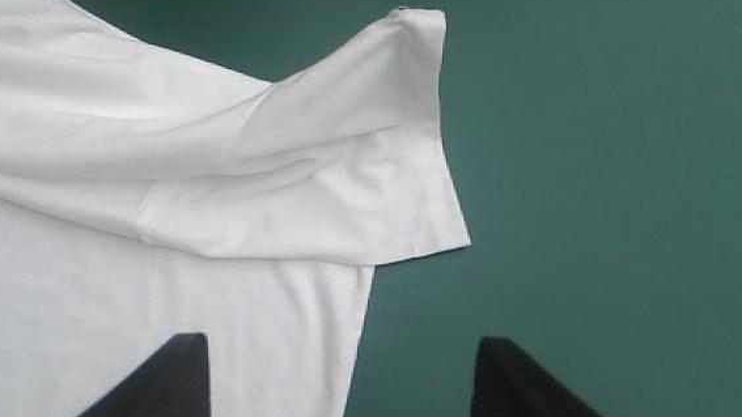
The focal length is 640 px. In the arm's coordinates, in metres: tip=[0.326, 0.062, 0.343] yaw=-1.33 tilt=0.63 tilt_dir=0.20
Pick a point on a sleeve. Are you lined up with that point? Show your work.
Sleeve: pixel (350, 150)
Where the gripper would land if it went straight down: (318, 385)
Error right in the picture ≈ 0.015 m
Error up in the picture ≈ 0.141 m
Picture right, in the arm's axes = (cos(yaw), sin(yaw)) = (cos(-1.33), sin(-1.33)) = (0.238, -0.971)
Picture up, in the arm's axes = (-sin(yaw), cos(yaw)) = (0.971, 0.238)
Move = error right × picture right + error up × picture up = 0.015 × (0.238, -0.971) + 0.141 × (0.971, 0.238) = (0.140, 0.019) m
Goal = tip + move = (0.326, 0.062) + (0.140, 0.019) = (0.466, 0.081) m
Length of the move = √(0.140² + 0.019²) = 0.141 m
Lined up (within 0.02 m)? 0.141 ≥ 0.02, so no
